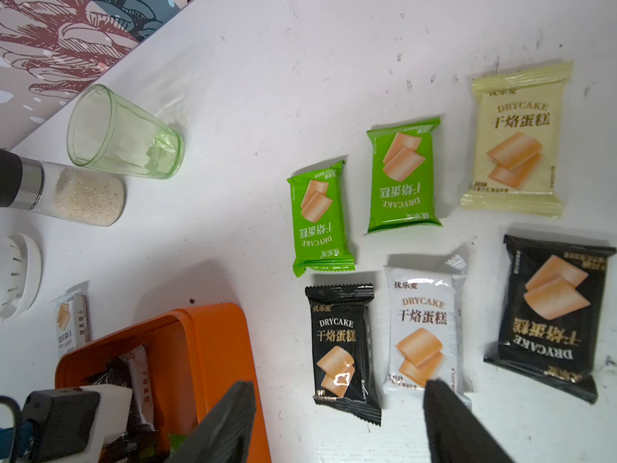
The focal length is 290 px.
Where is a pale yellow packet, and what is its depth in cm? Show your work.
Position in the image: (520, 98)
Opposite edges: (511, 211), (521, 71)
Apparent size = √((521 - 511)² + (211 - 71)²) = 140 px
True size ≈ 8.3 cm
Depth = focal length × true size / apparent size = 290 × 8.3 / 140 = 17.2 cm
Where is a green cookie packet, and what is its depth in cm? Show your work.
Position in the image: (322, 251)
Opposite edges: (314, 170), (324, 270)
Apparent size = √((324 - 314)² + (270 - 170)²) = 100 px
True size ≈ 7.6 cm
Depth = focal length × true size / apparent size = 290 × 7.6 / 100 = 22.0 cm
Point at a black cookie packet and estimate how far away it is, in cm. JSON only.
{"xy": [548, 331], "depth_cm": 15.9}
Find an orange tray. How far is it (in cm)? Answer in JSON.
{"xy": [198, 341], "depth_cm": 20.9}
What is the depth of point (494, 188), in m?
0.178
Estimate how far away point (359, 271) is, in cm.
22.2
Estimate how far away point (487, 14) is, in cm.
20.7
